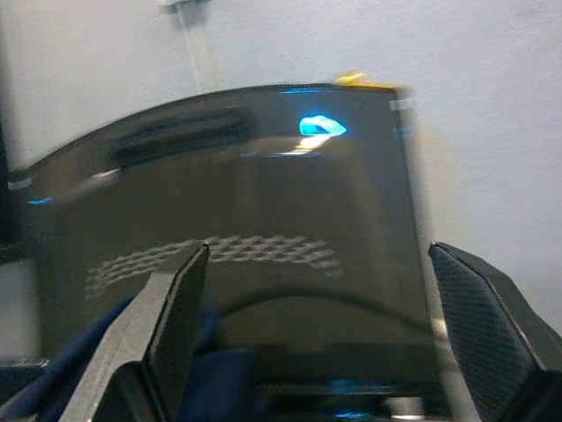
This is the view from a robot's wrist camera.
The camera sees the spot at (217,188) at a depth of 37.1 centimeters.
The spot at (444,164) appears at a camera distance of 48.0 centimeters.
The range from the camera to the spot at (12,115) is 62.0 centimeters.
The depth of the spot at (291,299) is 36.4 centimeters.
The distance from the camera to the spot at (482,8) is 45.0 centimeters.
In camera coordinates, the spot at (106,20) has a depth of 57.0 centimeters.
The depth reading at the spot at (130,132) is 39.1 centimeters.
